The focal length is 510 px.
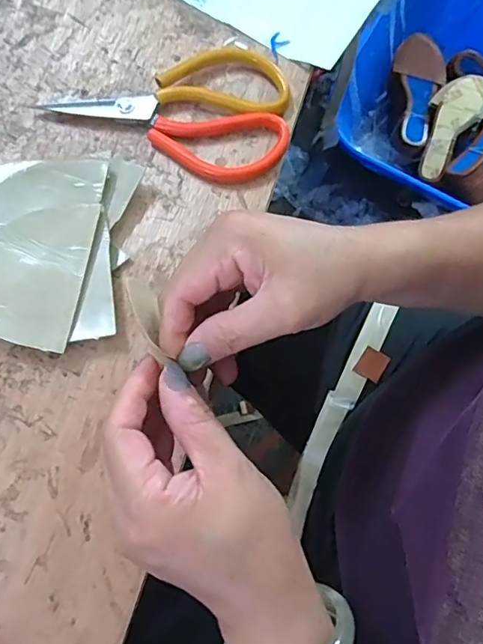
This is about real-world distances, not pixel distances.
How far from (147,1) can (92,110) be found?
4.39 inches

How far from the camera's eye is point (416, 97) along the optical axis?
1.037 meters

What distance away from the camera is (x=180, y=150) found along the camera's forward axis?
38.6 cm

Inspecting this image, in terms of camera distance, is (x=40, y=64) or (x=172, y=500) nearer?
(x=172, y=500)

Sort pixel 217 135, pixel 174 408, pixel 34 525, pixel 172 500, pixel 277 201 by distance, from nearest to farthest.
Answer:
pixel 172 500, pixel 174 408, pixel 34 525, pixel 217 135, pixel 277 201

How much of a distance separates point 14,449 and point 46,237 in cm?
14.7

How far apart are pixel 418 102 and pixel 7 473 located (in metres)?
1.017

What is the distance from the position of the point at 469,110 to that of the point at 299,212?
387mm

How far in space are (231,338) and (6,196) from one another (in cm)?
21.7

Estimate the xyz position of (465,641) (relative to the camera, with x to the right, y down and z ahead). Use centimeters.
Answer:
(8.6, 12.2, 19.3)

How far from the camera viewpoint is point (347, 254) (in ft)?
0.842

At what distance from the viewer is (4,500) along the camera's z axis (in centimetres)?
34.2

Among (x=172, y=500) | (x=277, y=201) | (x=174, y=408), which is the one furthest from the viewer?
(x=277, y=201)

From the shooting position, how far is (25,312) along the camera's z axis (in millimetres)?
350

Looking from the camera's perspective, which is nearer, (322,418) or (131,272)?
(131,272)

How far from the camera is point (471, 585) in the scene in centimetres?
20.1

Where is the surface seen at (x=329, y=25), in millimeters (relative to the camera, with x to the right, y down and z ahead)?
(70, -237, 411)

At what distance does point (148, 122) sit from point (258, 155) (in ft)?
0.290

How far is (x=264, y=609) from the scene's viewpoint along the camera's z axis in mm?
228

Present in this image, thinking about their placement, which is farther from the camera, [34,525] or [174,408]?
[34,525]

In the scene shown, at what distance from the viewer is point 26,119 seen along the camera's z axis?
15.93 inches

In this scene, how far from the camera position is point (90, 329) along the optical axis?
35.0 cm

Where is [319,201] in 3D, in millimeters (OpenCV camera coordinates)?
(172, -265, 1122)
